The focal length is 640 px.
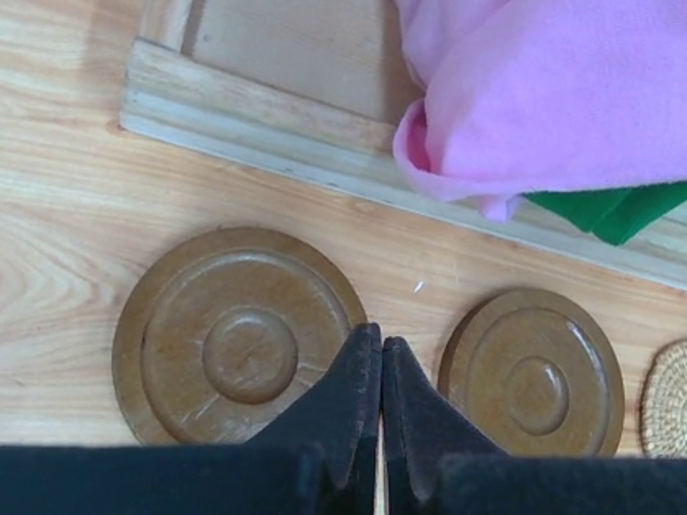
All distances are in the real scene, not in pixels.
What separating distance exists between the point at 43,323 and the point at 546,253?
250 millimetres

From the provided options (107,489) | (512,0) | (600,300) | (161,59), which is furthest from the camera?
(600,300)

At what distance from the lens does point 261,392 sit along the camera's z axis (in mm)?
272

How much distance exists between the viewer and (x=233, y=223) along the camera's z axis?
0.947 ft

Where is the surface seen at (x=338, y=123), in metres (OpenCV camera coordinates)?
(-0.002, -0.053, 0.258)

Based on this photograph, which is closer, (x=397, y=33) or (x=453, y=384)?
(x=453, y=384)

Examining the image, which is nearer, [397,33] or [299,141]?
[299,141]

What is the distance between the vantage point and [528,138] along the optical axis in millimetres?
169

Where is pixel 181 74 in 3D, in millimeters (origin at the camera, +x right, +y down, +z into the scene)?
(-59, -66, 237)

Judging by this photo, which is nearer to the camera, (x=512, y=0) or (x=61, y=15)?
(x=512, y=0)

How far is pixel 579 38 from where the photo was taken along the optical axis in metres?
0.152

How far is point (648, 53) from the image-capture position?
14.3 cm

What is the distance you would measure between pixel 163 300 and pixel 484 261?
0.164 m

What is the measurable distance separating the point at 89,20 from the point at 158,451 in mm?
289

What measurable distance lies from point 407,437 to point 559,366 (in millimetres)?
267

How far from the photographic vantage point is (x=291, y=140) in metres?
0.260

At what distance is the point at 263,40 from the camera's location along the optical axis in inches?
11.99

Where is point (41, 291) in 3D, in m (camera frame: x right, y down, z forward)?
(-0.117, 0.013, 0.256)

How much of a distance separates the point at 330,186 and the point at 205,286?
76 mm

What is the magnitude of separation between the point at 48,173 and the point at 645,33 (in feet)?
0.739

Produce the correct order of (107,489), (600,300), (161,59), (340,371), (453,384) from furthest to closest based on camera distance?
(600,300), (453,384), (161,59), (340,371), (107,489)

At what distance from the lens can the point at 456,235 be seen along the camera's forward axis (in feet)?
1.082

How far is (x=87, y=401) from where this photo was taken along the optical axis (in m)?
0.254
